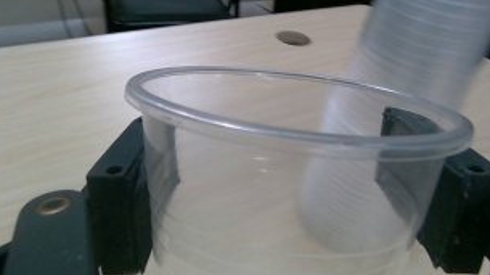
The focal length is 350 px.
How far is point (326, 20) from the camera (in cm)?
56.2
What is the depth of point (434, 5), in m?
0.14
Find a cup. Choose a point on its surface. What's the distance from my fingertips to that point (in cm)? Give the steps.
Where the fingertips would meet: pixel (274, 134), depth: about 11.4 cm
Cup: pixel (249, 163), depth: about 5.7 cm
Ahead = object depth - fingertip depth = 5.7 - 11.4 = -5.7 cm
Right of the fingertips: about -0.9 cm
Down from the fingertips: about 0.1 cm
Distance = sqrt(ahead^2 + right^2 + down^2) = sqrt((-5.7)^2 + (-0.9)^2 + 0.1^2) = 5.8 cm
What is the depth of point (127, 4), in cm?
111.5
